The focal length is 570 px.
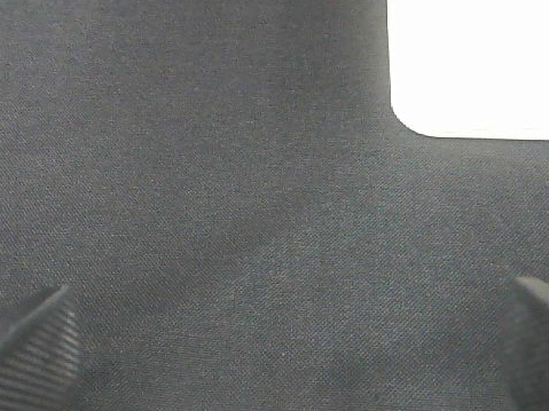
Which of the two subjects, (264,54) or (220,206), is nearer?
(220,206)

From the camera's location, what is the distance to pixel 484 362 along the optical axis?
322 mm

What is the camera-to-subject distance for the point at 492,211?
0.369 m

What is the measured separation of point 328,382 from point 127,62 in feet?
0.949

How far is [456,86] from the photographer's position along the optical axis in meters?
0.413

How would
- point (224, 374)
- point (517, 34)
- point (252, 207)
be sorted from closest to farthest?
1. point (224, 374)
2. point (252, 207)
3. point (517, 34)

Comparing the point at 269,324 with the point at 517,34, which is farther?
the point at 517,34

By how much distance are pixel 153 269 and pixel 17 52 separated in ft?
0.773

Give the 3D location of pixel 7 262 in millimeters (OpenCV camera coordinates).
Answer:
(-167, 35, 368)

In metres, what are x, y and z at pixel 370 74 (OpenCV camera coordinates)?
(0.074, -0.100, 0.434)

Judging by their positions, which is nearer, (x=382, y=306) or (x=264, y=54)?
(x=382, y=306)

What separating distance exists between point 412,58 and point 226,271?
216 mm

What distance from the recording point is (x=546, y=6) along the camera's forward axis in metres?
0.447

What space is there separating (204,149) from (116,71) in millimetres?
108

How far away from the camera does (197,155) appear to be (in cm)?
40.4

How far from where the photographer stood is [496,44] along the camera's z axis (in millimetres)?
430

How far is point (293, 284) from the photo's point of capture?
351 mm

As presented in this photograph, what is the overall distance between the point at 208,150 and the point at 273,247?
9.1cm

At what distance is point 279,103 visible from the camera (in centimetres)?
42.5

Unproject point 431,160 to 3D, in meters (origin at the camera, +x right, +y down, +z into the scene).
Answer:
(0.108, -0.031, 0.391)

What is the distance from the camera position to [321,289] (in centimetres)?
34.8

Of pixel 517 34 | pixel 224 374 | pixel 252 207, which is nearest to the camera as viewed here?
pixel 224 374

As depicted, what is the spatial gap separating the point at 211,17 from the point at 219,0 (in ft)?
0.072
